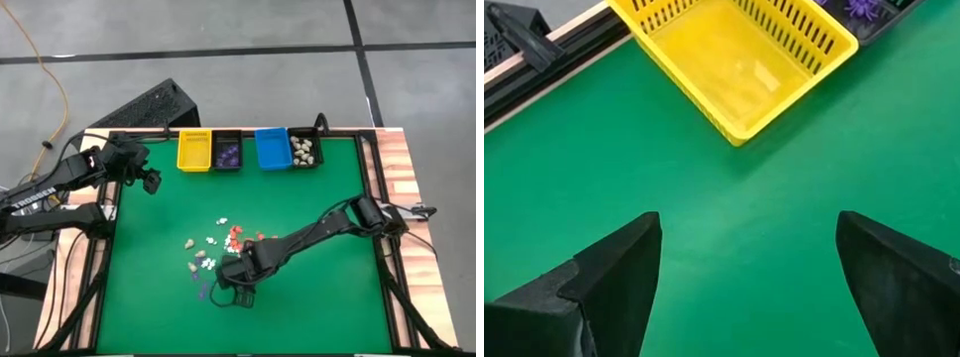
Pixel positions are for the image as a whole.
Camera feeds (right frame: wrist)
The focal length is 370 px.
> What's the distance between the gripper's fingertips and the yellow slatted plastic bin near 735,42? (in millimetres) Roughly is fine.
About 234 mm straight-line.
